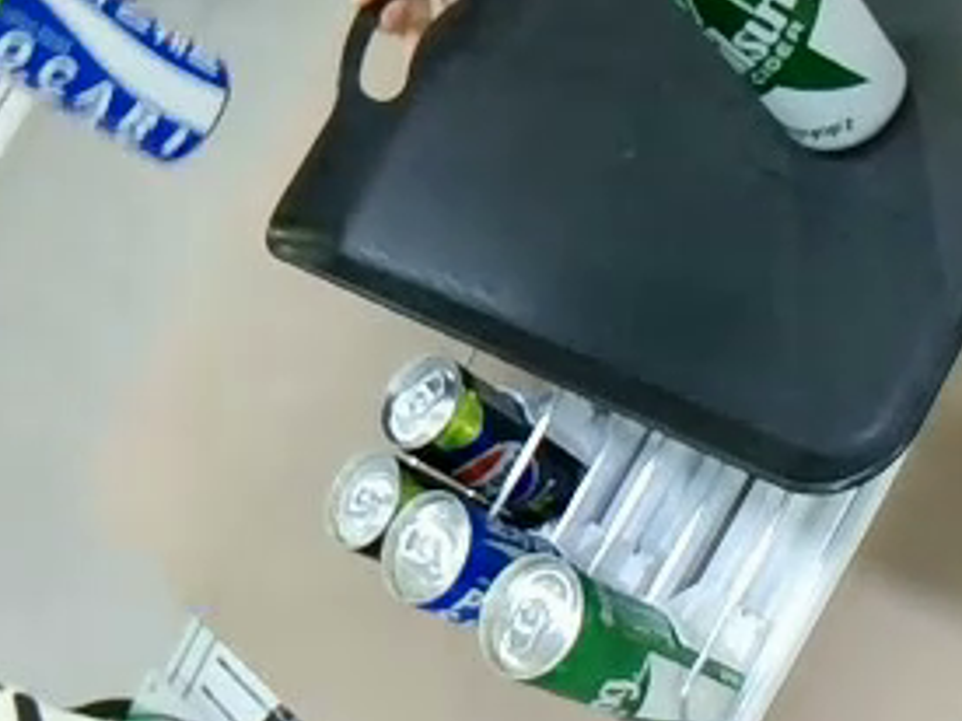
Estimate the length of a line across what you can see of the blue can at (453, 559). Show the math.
Physical size ≈ 5.0 cm
Endpoints: (425, 610), (482, 510)
Size in the image = √((482 − 425)² + (610 − 510)²) = 115 px
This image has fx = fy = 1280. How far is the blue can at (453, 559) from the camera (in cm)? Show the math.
Distance from the camera = focal length × physical size ÷ size in the image = 1280 × 5.0 ÷ 115 = 55.7 cm
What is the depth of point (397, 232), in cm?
63.9
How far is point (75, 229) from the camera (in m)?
3.37
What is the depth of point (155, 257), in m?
3.00
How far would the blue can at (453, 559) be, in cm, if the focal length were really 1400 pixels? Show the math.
Distance from the camera = focal length × physical size ÷ size in the image = 1400 × 5.0 ÷ 115 = 60.9 cm
